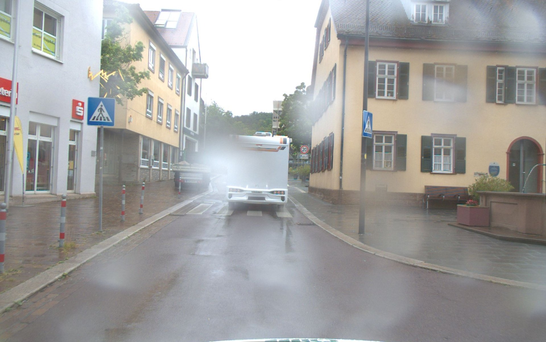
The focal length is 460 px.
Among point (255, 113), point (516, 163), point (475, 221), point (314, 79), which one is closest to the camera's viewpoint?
point (475, 221)

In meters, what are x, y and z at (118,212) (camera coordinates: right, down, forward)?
(-4.15, 1.10, 11.97)

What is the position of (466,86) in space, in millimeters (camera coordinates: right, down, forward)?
(8449, -3490, 20546)

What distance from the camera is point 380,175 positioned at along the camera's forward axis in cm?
2042

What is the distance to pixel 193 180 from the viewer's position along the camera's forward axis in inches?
1034

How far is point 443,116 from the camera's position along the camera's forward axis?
20.6m

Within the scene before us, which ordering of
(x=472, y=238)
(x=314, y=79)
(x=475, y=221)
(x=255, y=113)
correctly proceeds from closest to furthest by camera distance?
1. (x=472, y=238)
2. (x=475, y=221)
3. (x=255, y=113)
4. (x=314, y=79)

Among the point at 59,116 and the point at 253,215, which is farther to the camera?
the point at 59,116

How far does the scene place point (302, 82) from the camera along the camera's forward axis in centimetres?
3811

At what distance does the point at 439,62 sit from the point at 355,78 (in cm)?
391

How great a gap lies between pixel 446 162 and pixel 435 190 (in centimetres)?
138

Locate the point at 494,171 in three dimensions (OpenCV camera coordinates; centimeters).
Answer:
(967, 14, 2048)

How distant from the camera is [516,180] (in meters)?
22.5

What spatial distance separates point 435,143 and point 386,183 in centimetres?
285

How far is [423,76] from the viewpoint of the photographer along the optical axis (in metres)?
20.6

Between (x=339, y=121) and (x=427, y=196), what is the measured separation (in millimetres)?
4993

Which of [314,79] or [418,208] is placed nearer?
[418,208]

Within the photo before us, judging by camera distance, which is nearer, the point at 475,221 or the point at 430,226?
the point at 475,221

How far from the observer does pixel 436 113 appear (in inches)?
811

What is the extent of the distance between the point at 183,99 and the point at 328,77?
23.0 m

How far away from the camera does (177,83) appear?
139 ft

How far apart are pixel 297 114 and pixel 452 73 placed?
57.7 feet

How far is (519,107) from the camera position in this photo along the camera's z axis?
67.7 ft
